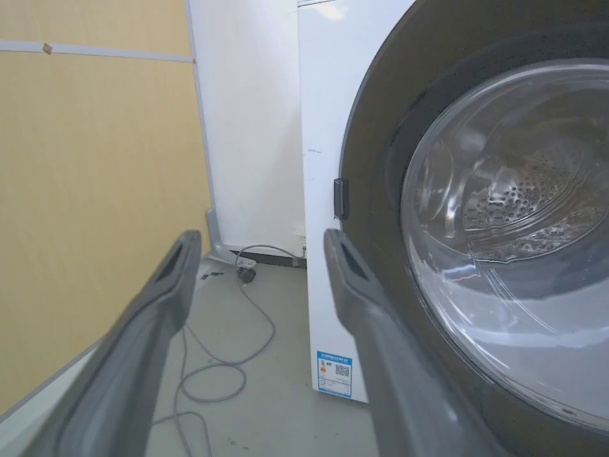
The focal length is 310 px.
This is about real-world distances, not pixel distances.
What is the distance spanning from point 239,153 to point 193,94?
25.1 cm

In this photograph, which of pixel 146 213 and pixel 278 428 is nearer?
pixel 278 428

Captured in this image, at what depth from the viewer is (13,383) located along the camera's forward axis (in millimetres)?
584

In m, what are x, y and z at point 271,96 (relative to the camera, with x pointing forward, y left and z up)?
(1.010, 0.112, 0.437)

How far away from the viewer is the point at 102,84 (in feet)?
2.280

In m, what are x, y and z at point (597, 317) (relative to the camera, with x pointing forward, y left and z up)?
(0.470, -0.413, -0.126)

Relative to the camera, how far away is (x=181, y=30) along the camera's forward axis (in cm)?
92.1

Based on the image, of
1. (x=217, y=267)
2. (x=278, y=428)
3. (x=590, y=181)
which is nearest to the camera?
(x=590, y=181)

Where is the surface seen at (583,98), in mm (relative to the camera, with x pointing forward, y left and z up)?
(378, -324, 151)

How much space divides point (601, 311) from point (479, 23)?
1.396 feet

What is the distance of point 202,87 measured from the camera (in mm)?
1044

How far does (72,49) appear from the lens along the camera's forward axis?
0.614 m

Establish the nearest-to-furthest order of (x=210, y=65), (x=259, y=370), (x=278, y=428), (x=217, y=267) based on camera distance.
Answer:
1. (x=278, y=428)
2. (x=259, y=370)
3. (x=210, y=65)
4. (x=217, y=267)

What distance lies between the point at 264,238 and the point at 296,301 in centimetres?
31.3

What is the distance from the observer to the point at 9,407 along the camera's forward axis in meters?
0.581

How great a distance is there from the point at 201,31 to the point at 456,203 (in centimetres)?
96.8

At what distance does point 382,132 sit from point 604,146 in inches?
10.77

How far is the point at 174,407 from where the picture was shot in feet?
2.241

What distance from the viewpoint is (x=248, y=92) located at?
1020mm

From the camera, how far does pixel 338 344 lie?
0.607 metres

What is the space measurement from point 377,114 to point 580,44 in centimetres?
21.1

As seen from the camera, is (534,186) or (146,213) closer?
(534,186)
